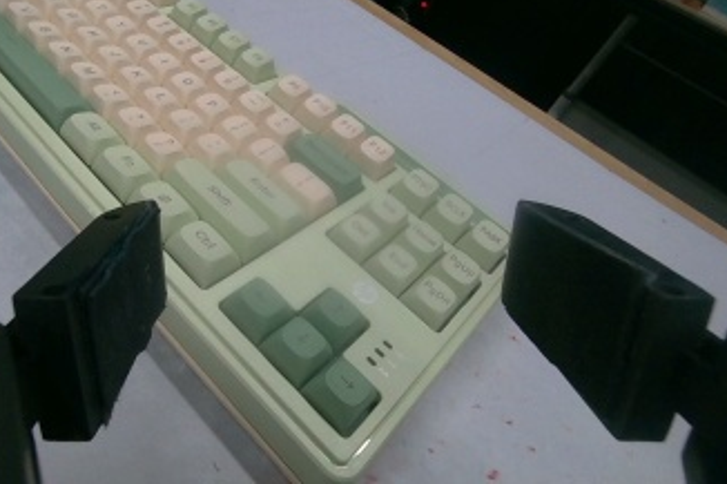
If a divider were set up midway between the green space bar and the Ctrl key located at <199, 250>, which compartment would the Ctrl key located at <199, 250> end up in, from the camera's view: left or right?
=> Right
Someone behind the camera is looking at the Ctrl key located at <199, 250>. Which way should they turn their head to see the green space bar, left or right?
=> Left
